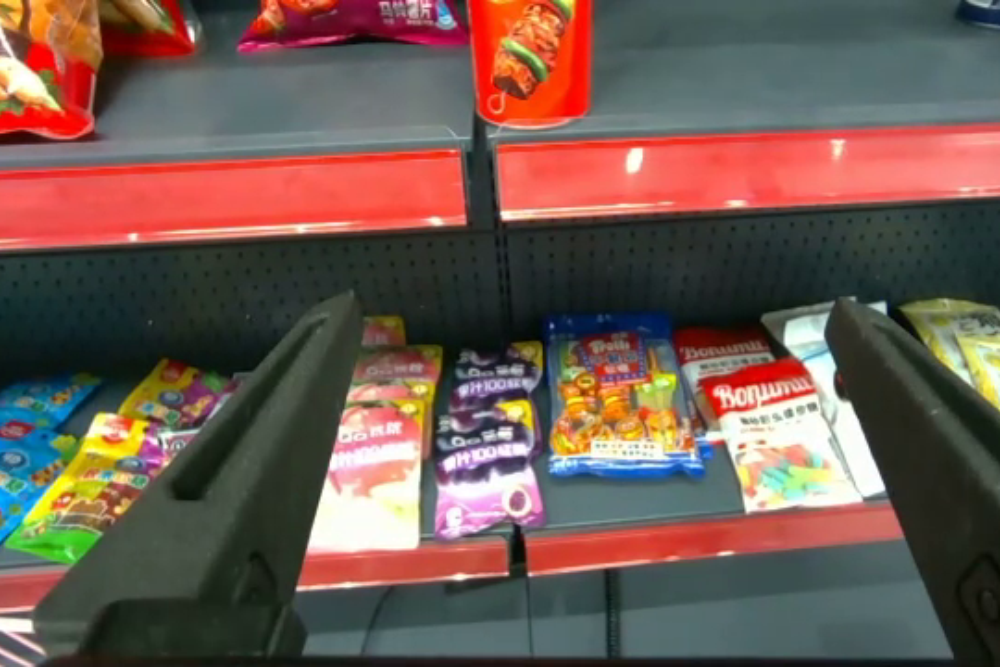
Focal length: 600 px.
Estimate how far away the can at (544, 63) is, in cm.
32.1
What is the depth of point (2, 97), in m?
0.314
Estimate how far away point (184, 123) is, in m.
0.338
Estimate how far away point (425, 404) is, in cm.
66.9
